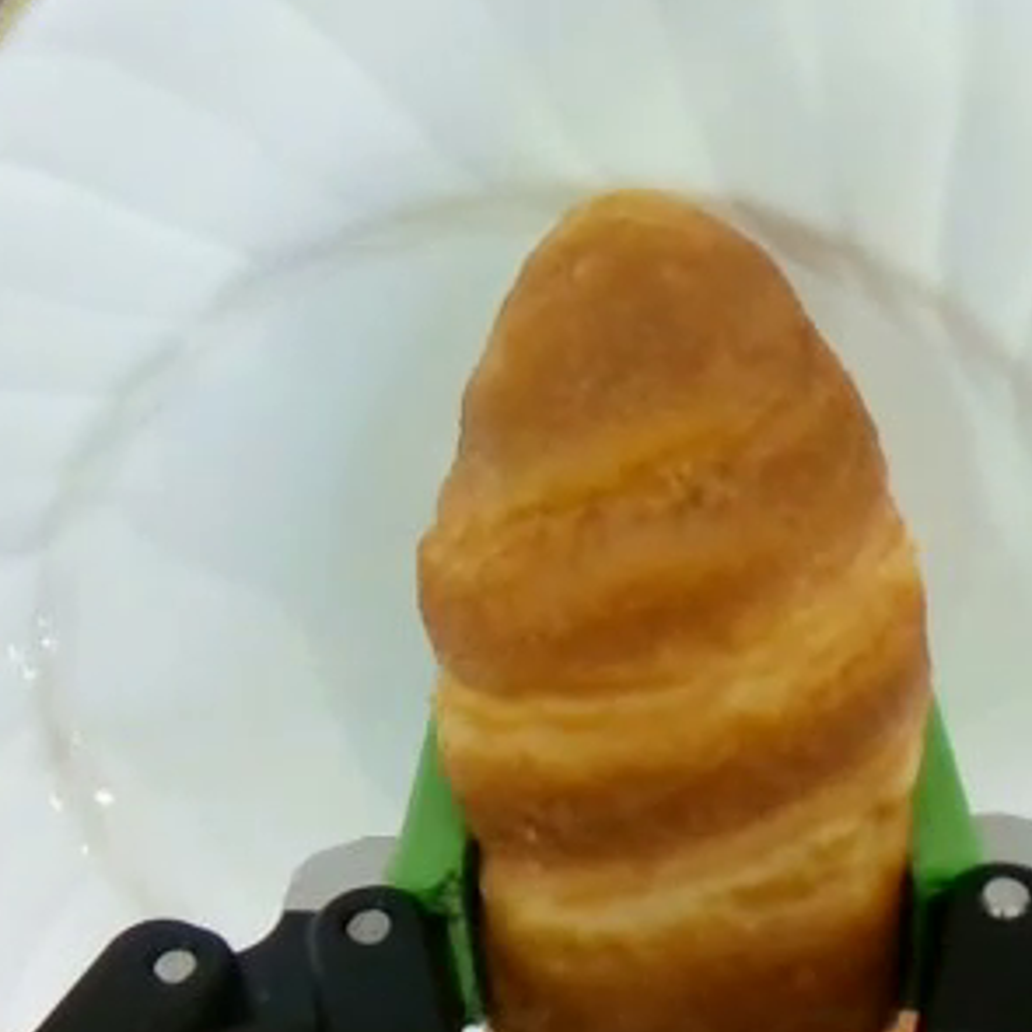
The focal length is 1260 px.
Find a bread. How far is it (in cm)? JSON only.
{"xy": [669, 585], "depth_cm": 10.4}
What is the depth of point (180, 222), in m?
0.128
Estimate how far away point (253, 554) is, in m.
0.146
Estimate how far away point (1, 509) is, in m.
0.140
